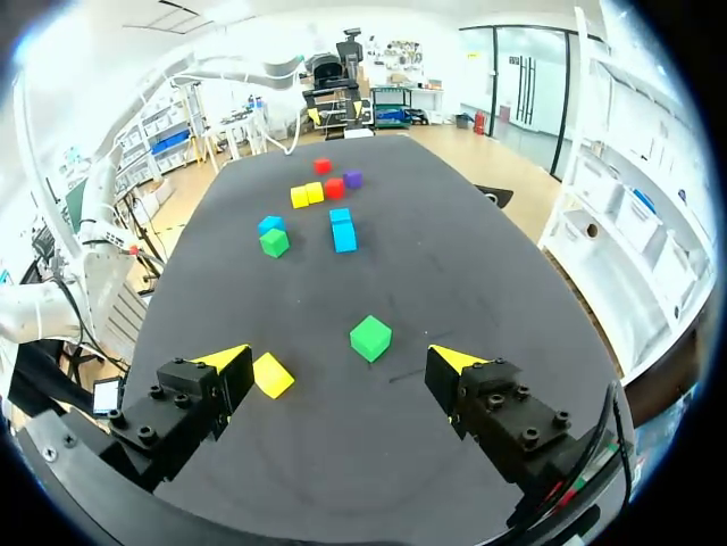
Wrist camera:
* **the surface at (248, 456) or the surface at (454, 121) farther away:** The surface at (454, 121)
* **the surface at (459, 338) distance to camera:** 9.5 inches
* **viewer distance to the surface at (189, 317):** 11.1 inches
